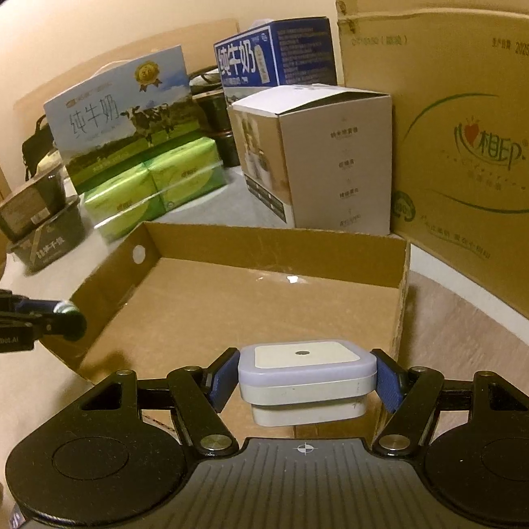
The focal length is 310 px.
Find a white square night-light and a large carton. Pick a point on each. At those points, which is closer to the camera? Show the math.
White square night-light: pixel (305, 376), depth ≈ 10.8 cm
Large carton: pixel (509, 163), depth ≈ 19.8 cm
Compare the depths: 10.8 < 19.8
Closer to the camera: white square night-light
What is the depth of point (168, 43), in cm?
111.5
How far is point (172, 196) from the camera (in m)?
0.497
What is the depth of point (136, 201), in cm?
45.9
